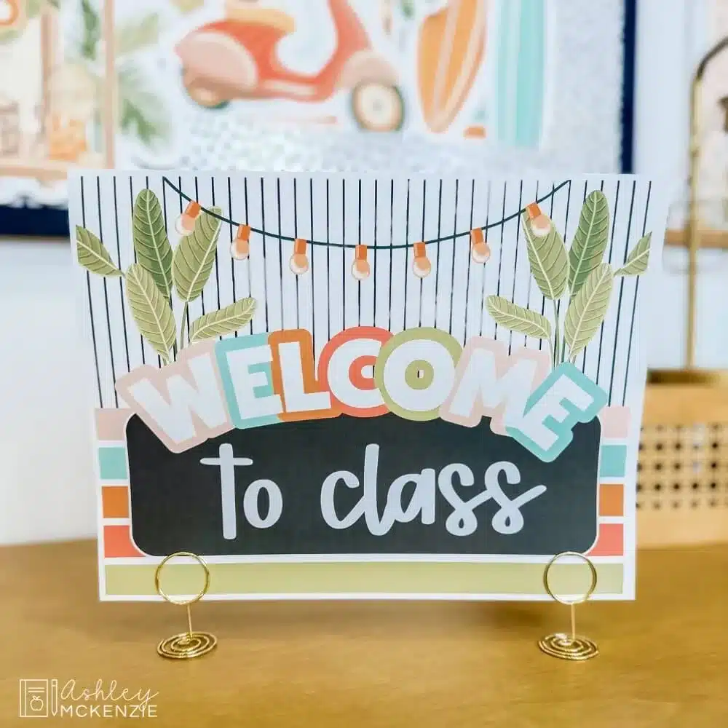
Prompt: Figure out the length of the gold wire sign holder near [189, 637]. Report lengths in inches. Use a full sentence.
Response: The object referred to as the gold wire sign holder near [189, 637] is roughly 2.0 inches long.

Prompt: Check whether the width of the gold wire sign holder near [189, 637] is under 0.5 inches.
Response: nope

Prompt: With the gripper opened to 20 inches, will the welcome sign near [363, 382] fit between the fingers?
Response: yep

Prompt: What's the depth of the gold wire sign holder near [189, 637] in this frame in inches? Use a full sentence.
Response: The gold wire sign holder near [189, 637] sits 18.1 inches from the camera.

